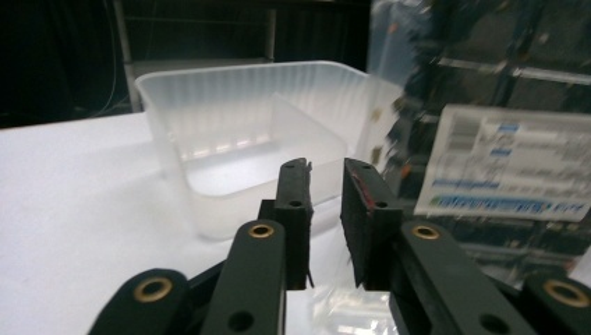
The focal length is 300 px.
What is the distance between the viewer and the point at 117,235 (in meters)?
0.230

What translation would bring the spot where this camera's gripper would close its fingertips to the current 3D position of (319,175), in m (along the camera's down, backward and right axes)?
(0.000, -0.145, 0.011)

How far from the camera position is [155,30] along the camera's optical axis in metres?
1.521

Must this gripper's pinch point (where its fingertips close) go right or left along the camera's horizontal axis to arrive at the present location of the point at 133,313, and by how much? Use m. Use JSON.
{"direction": "left", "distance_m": 0.037}

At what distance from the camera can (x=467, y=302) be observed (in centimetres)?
5.0

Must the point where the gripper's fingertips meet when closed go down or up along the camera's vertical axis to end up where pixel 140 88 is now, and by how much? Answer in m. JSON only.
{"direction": "up", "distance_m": 0.069}

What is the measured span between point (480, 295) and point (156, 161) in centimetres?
31.8

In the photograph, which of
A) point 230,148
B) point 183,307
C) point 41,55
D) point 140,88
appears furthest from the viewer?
point 41,55

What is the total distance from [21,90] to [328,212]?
174.1 centimetres

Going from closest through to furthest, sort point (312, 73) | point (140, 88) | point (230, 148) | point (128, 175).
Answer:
point (140, 88)
point (128, 175)
point (230, 148)
point (312, 73)

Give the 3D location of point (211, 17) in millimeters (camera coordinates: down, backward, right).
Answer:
(-833, -1675, -463)

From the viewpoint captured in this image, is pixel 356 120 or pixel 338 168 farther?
pixel 356 120

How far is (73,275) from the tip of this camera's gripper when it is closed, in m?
0.191

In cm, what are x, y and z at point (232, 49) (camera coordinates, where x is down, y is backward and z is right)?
(-71.8, -184.4, -38.0)

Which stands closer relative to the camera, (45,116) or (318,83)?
(318,83)

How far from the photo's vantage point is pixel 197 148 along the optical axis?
1.064 ft

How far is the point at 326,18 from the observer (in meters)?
2.089

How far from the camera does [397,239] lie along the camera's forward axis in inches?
2.89

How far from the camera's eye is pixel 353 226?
3.57 inches

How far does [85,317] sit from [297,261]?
0.562ft

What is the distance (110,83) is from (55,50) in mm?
385

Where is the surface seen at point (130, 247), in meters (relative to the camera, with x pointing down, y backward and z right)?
(0.060, -0.222, -0.121)

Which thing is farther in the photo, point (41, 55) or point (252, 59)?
point (252, 59)

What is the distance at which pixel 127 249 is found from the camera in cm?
22.1

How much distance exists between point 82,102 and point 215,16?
0.855 meters

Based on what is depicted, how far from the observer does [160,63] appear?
1.562 m

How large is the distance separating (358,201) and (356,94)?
28.8 cm
